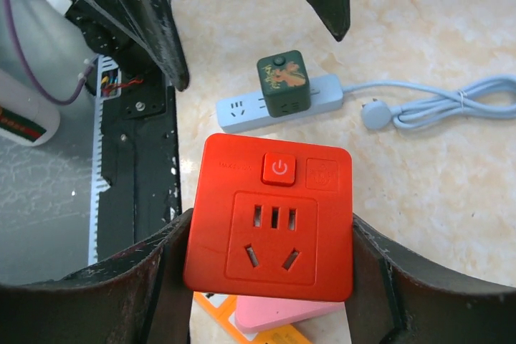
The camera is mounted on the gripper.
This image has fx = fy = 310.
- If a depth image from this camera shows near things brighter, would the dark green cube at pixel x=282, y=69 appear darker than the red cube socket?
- yes
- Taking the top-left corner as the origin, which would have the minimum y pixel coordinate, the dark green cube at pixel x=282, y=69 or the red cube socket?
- the dark green cube
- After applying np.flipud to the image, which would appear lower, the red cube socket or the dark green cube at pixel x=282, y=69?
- the dark green cube
